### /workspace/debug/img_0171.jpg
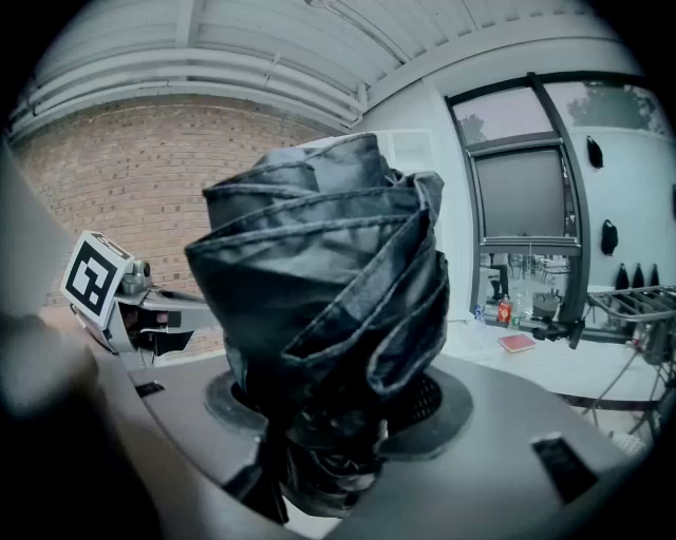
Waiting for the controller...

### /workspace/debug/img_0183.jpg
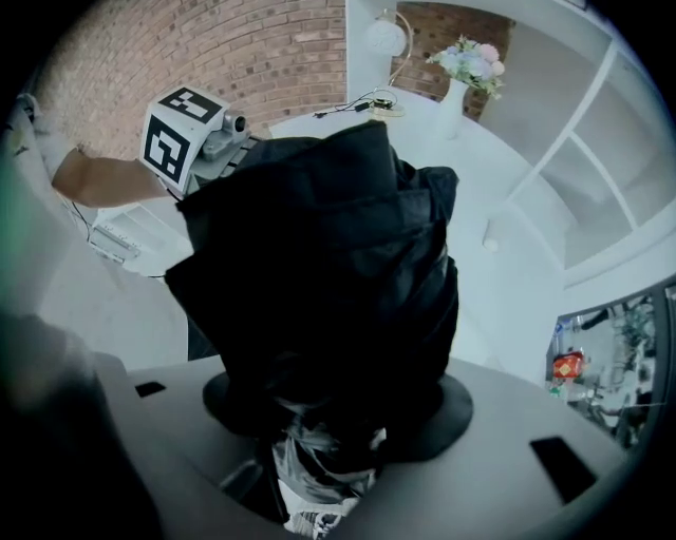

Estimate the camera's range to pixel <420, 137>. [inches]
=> About 15.1 in.
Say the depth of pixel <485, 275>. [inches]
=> About 8.7 in.
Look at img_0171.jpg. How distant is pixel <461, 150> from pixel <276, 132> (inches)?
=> About 62.8 in.
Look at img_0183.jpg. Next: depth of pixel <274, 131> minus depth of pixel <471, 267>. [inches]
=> About 7.8 in.
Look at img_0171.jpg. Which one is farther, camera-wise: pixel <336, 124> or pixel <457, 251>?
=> Pixel <336, 124>.
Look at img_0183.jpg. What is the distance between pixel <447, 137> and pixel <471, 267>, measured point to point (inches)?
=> About 19.1 in.
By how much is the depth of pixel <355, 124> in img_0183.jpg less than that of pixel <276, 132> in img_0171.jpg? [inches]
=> 28.4 in.
